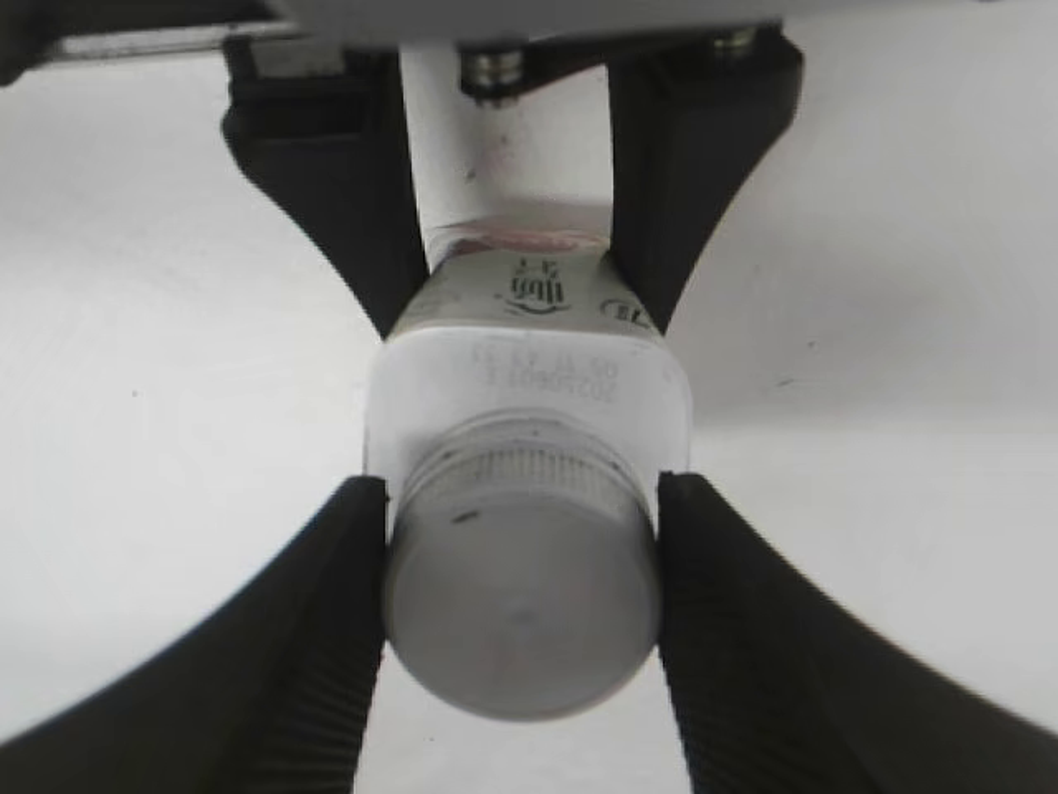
Operator: Do you know how wide the white ribbed cap is?
Robot: 35mm
